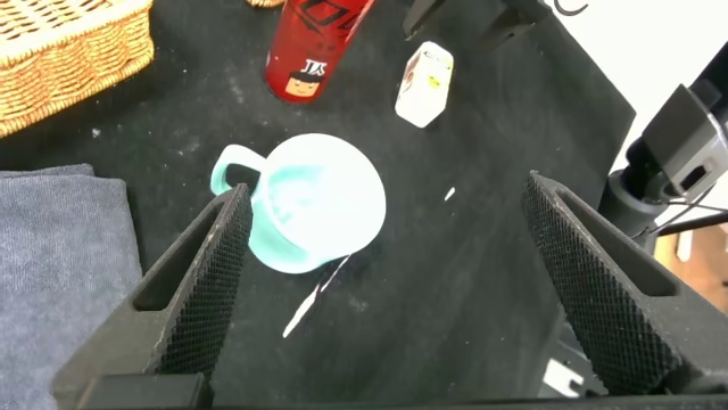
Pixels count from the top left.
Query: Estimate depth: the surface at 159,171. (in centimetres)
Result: Around 27.3 cm
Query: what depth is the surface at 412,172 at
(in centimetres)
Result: Around 38.5 cm
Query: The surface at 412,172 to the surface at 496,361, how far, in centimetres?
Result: Around 20.3 cm
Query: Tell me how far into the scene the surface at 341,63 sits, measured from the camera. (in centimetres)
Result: Around 39.2 cm
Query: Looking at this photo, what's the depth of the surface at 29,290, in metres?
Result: Around 0.202 m
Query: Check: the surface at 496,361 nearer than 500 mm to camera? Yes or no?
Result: Yes
